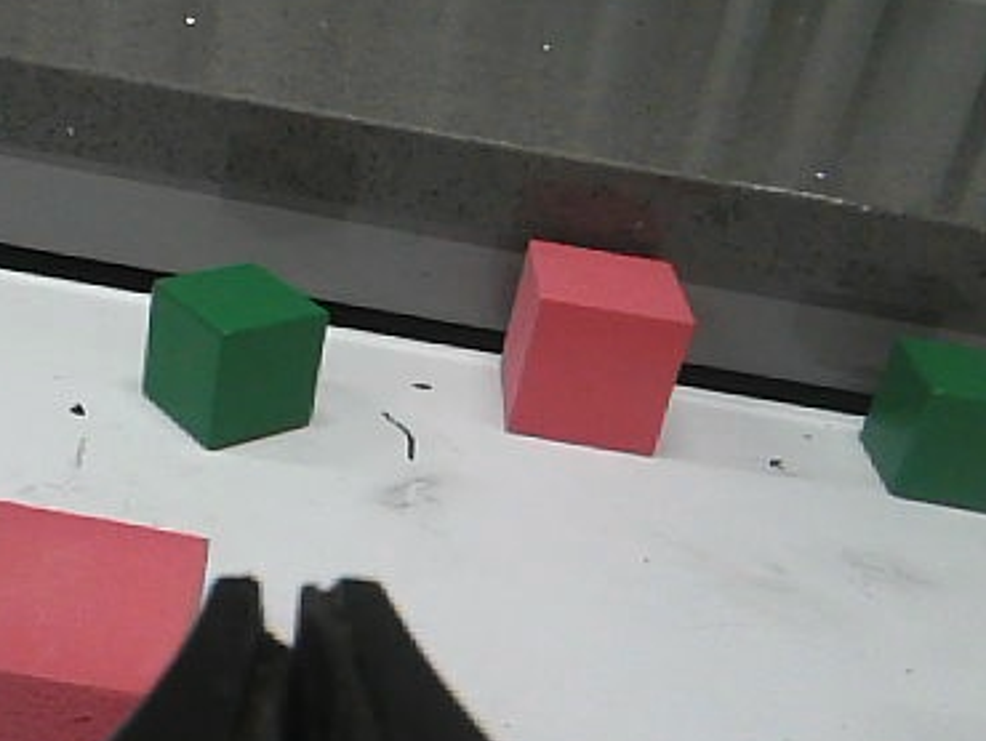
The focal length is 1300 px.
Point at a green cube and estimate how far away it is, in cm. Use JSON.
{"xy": [235, 334], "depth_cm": 45.6}
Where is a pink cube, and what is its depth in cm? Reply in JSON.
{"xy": [603, 321], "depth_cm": 49.3}
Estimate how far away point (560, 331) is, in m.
0.497
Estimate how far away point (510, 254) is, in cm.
56.5
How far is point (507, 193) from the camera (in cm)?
55.0
